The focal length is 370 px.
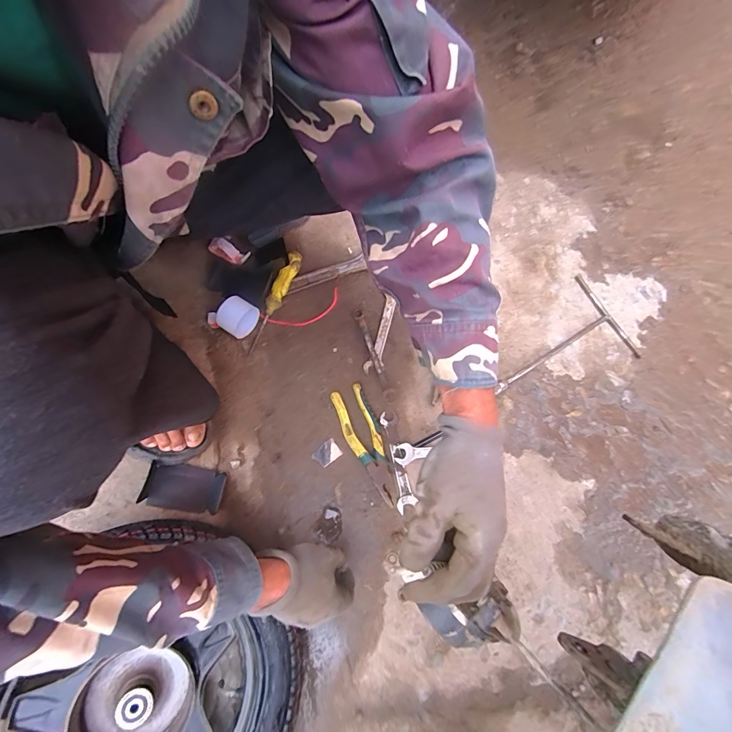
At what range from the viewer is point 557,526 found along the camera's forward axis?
56.9 centimetres

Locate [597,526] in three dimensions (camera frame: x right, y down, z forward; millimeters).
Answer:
(356, 247, 568)

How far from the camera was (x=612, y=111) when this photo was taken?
2.497 ft

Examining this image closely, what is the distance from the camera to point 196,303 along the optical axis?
0.621 meters

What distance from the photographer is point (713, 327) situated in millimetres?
654

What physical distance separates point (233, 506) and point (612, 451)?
23.76 inches

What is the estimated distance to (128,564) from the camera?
0.259m

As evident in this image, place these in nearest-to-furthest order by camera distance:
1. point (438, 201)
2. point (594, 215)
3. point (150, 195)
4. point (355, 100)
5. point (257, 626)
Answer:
point (150, 195) → point (355, 100) → point (438, 201) → point (257, 626) → point (594, 215)

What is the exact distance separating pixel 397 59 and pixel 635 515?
677 mm

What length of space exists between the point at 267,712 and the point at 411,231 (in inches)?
21.96

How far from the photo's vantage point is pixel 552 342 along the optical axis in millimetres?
645

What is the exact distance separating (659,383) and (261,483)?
26.72 inches

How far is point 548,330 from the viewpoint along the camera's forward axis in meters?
0.654

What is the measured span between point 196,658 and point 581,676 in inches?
20.30

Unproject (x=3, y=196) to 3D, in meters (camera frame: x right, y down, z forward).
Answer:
(-0.130, -0.061, 0.133)

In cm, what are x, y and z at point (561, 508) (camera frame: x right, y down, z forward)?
(30.4, 22.2, 57.5)

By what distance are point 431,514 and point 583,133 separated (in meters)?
0.847

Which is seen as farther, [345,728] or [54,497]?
[345,728]

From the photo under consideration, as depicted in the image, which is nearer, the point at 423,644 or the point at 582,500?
the point at 423,644

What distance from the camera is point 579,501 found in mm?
579

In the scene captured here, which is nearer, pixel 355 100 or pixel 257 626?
pixel 355 100

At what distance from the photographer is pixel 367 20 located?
215mm

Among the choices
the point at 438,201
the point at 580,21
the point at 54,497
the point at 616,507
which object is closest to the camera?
the point at 54,497
